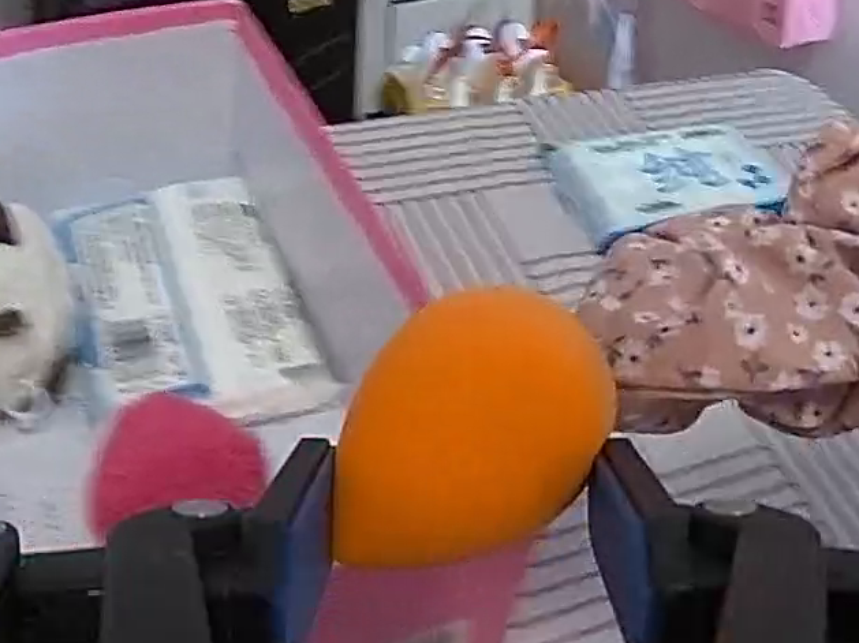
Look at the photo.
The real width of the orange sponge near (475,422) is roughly 3.9 cm.
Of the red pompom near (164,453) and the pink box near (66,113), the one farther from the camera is the pink box.
